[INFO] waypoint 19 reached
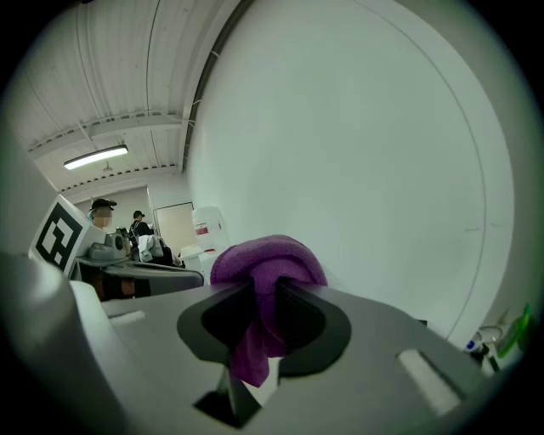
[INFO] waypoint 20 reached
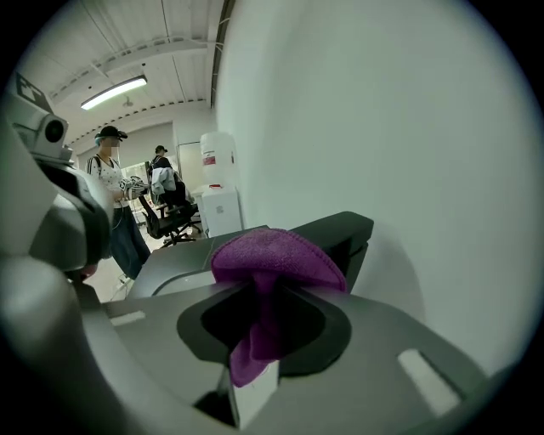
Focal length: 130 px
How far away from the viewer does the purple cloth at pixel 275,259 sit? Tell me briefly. Around 0.094 metres.
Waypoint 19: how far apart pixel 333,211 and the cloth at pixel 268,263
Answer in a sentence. The distance is about 0.346 metres.
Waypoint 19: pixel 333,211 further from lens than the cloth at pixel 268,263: Yes
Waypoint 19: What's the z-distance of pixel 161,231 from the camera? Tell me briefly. Around 2.343 metres.
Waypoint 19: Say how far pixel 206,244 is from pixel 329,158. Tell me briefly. About 1.260 metres apart.
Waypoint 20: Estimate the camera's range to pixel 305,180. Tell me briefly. Depth: 0.264 metres.
